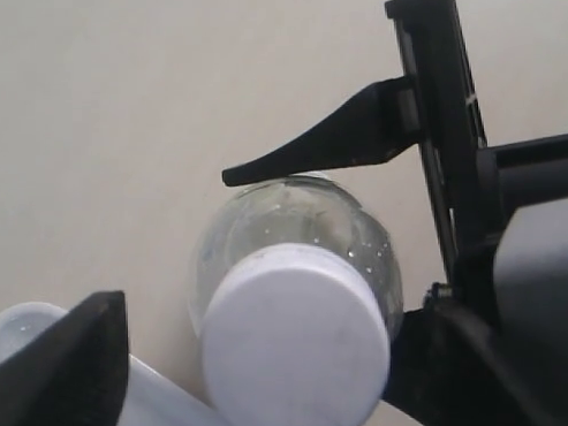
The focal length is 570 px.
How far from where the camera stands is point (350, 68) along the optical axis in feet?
1.20

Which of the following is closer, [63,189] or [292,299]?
[292,299]

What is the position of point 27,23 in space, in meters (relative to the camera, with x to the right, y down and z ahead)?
(-0.167, -0.123, 0.362)

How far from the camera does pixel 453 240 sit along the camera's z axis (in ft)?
0.58

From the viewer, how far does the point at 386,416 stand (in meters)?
0.34

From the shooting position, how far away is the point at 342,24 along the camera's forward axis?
1.214 feet

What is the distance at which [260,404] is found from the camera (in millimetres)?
114

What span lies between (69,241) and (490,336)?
0.29 metres

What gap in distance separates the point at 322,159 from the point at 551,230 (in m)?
0.09

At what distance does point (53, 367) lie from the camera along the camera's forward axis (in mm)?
85

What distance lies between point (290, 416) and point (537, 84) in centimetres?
32.9

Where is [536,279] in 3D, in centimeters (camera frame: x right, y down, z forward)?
(4.5, 1.2, 10.3)

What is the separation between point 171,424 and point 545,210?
275 mm

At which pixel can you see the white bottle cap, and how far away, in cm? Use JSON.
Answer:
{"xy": [295, 344], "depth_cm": 11.4}

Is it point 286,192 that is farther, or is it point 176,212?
point 176,212

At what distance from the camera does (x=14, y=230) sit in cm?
34.3

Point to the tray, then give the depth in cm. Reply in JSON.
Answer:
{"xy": [16, 325], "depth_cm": 33.3}

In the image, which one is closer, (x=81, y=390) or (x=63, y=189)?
(x=81, y=390)

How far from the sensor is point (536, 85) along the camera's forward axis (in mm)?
371
